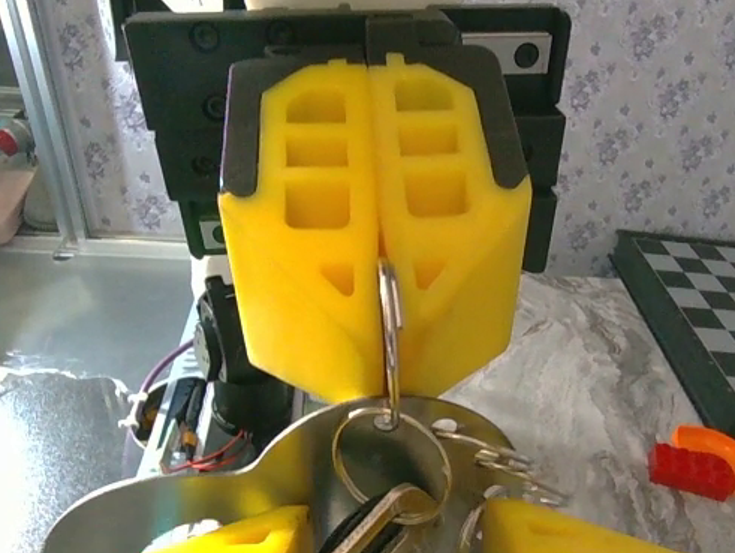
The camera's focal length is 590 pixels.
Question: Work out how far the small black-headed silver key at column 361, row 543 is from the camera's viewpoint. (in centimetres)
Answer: 7.8 centimetres.

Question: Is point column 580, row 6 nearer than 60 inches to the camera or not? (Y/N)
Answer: Y.

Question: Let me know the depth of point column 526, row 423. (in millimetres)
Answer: 544 millimetres.

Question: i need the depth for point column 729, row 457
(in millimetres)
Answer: 497 millimetres.

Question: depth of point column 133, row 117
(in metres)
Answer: 0.699 metres.

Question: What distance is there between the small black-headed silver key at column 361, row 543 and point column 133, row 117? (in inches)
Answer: 28.0 inches.

